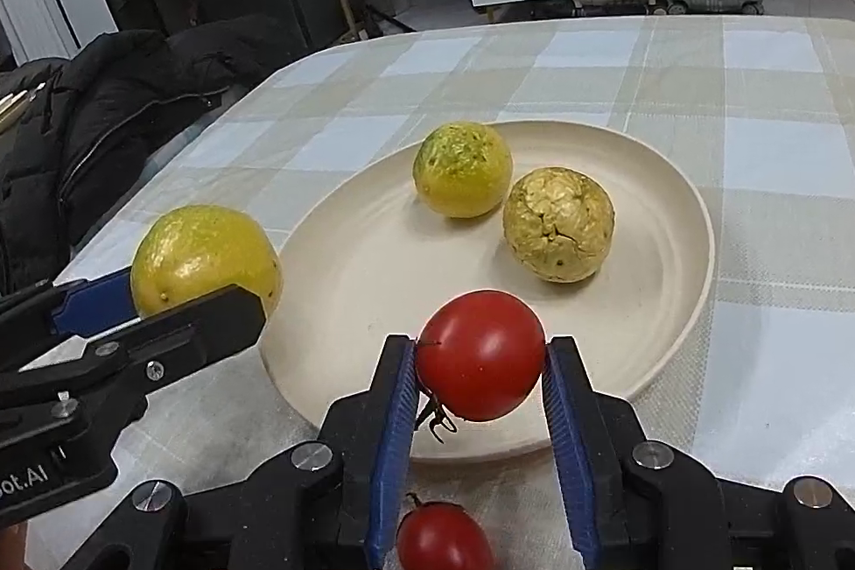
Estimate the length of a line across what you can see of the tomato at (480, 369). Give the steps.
Actual span: about 2.9 cm
Edges: (478, 291), (482, 422)
Apparent span = sqrt((482 - 478)^2 + (422 - 291)^2) = 131 px
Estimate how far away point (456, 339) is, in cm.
10.8
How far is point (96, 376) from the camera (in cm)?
9.6
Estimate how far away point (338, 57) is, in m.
0.560
